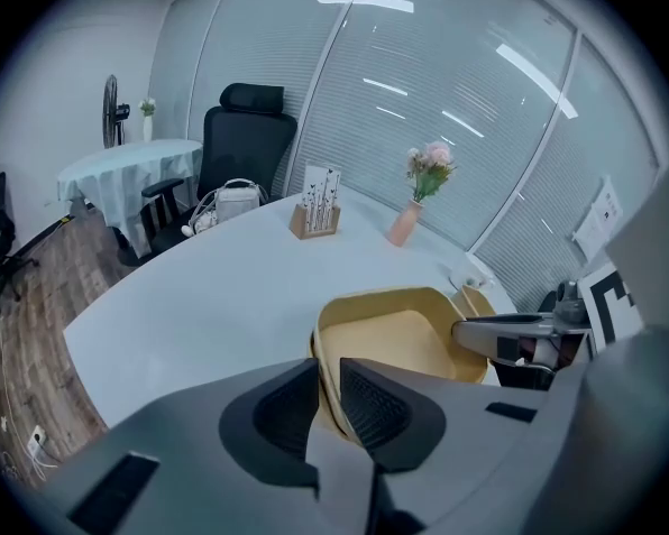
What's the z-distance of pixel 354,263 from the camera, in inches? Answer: Estimated at 13 in.
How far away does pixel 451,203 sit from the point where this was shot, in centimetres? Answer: About 71 cm.
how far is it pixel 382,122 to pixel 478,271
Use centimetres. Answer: Looks like 74 cm.
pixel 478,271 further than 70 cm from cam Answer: nope
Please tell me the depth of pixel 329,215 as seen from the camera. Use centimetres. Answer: Around 36 cm.
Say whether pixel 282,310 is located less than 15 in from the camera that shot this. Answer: yep
